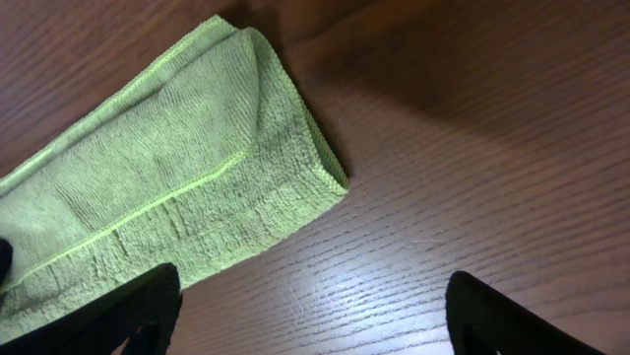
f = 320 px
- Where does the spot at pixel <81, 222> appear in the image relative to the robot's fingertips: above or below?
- Above.
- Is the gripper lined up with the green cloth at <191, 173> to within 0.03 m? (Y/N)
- N.
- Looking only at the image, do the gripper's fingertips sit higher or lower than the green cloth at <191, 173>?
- Lower.
